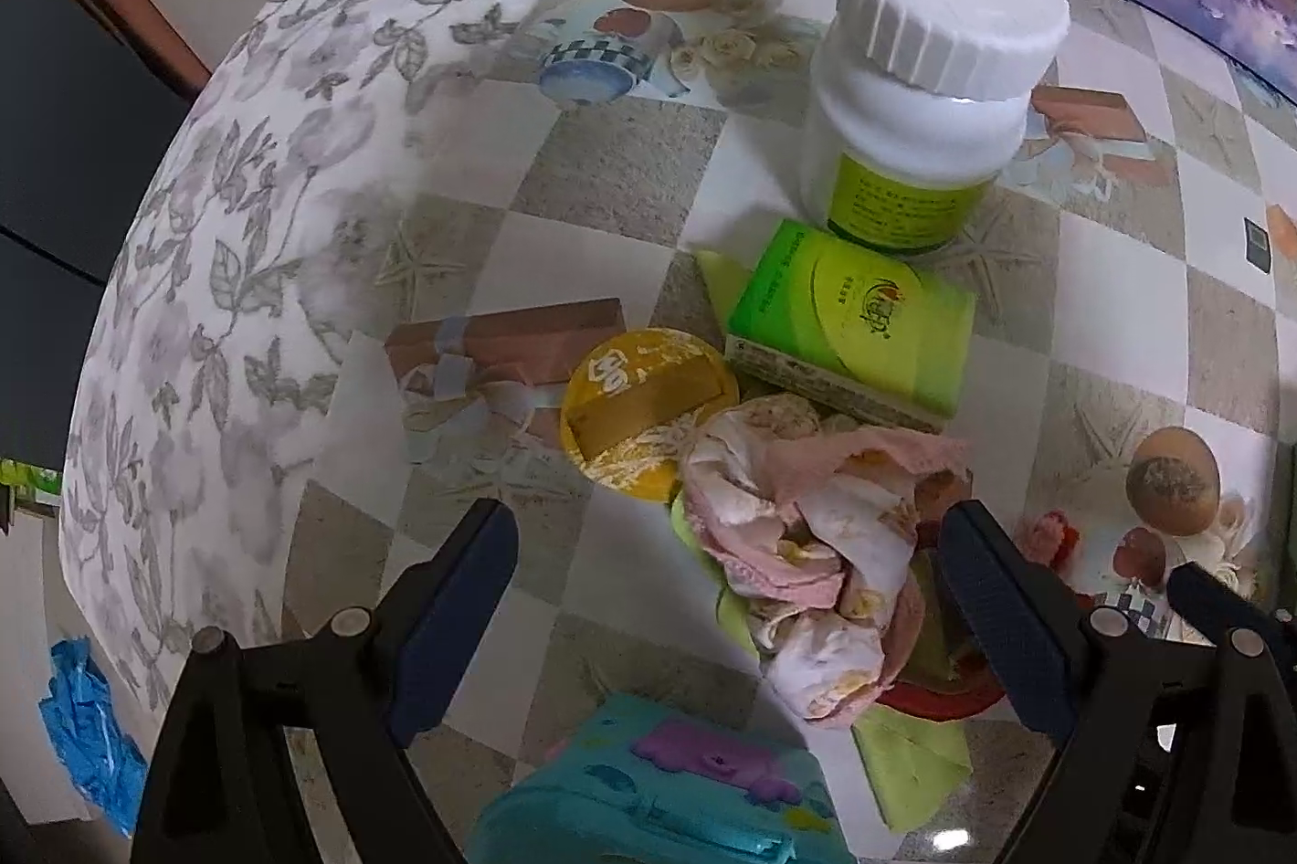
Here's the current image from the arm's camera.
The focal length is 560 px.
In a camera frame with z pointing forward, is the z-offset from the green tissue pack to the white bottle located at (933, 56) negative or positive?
Negative.
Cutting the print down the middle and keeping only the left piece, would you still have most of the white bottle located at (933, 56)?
No.
